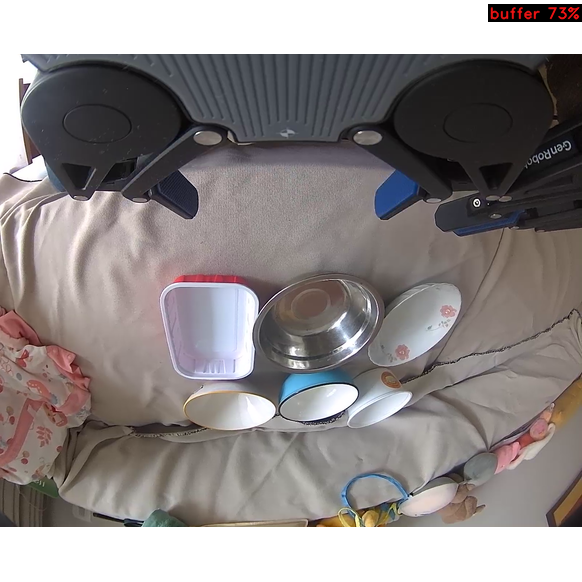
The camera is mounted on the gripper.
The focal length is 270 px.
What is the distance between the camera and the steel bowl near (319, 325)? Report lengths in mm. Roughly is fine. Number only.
396
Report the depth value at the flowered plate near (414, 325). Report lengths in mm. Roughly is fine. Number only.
451
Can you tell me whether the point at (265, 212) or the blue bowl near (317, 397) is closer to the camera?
point at (265, 212)
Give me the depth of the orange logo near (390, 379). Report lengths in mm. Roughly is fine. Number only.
483
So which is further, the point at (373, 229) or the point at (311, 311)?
point at (311, 311)
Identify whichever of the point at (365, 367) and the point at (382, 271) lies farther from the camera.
point at (365, 367)
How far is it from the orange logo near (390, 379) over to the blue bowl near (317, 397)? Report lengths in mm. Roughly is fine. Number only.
150
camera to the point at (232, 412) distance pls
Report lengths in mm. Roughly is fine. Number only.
448
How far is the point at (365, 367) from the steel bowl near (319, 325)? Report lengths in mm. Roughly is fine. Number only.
180
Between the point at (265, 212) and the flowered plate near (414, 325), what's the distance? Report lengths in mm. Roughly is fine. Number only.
338
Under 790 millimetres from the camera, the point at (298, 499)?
Yes
